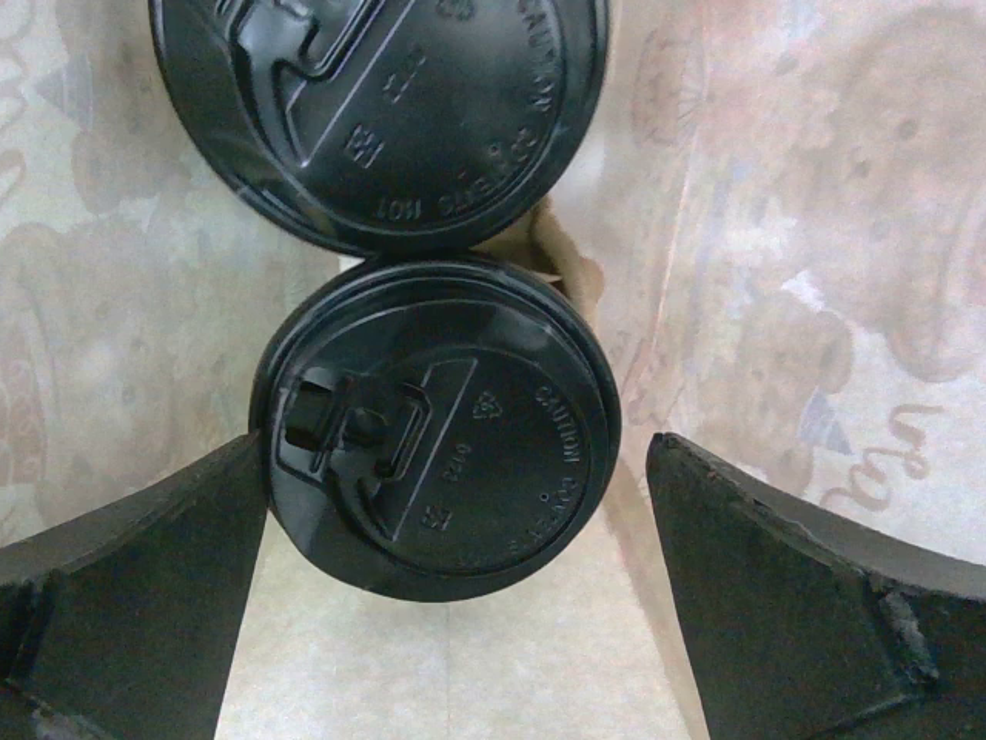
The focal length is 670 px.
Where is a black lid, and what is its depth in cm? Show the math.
Position in the image: (433, 407)
Edges: (263, 441), (619, 419)
Span in pixels = √((619 - 263)² + (441 - 419)²) = 357 px
Real span ≈ 7.6 cm
Distance from the camera = focal length · real span / span in pixels = 670 · 7.6 / 357 = 14.3 cm
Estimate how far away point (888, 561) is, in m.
0.076
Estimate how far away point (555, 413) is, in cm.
14.1
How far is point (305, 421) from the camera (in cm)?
13.8
